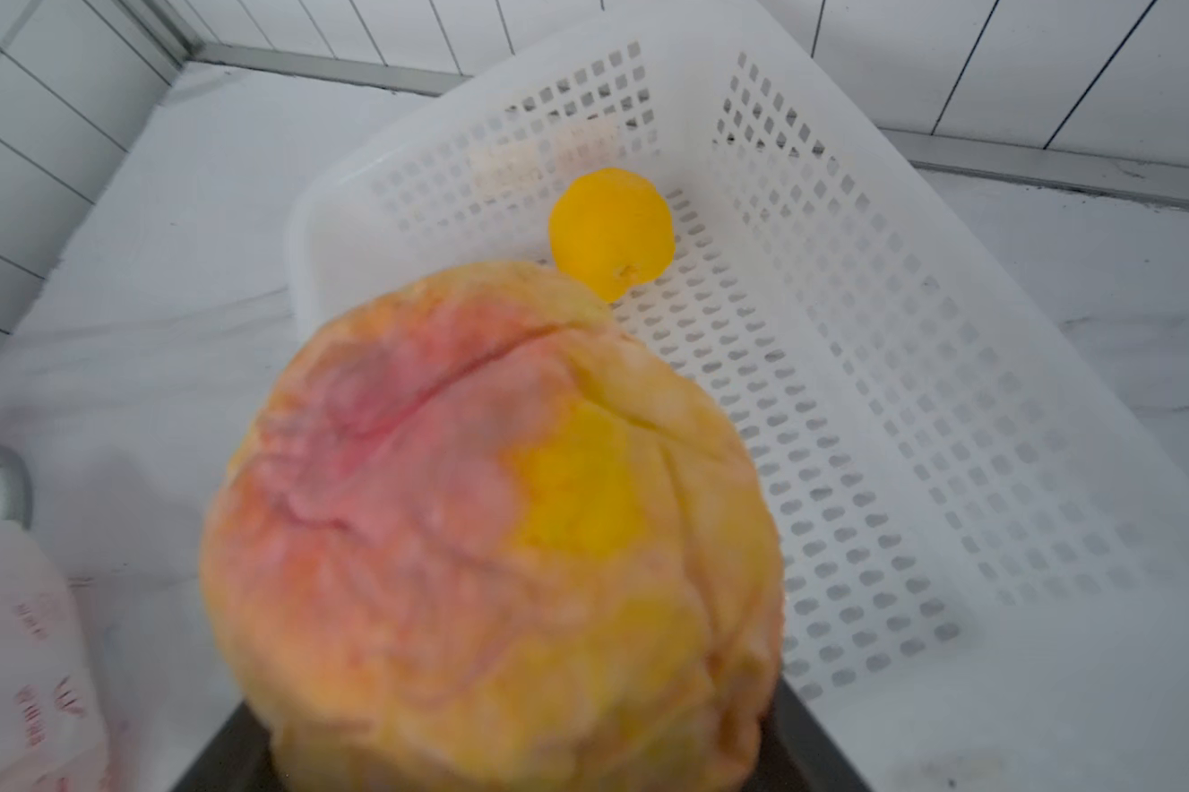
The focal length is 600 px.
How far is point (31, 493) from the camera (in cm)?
42.8
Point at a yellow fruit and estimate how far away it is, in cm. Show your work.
Pixel: (609, 224)
Endpoints: (561, 196), (666, 267)
Apparent size = √((666 − 561)² + (267 − 196)²) = 127 px
Actual size ≈ 7.1 cm
Depth = focal length × actual size ÷ apparent size = 600 × 7.1 ÷ 127 = 33.5 cm
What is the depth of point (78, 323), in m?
0.48
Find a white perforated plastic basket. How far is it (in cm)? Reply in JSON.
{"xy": [1064, 631], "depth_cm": 23.1}
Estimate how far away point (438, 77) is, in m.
0.50
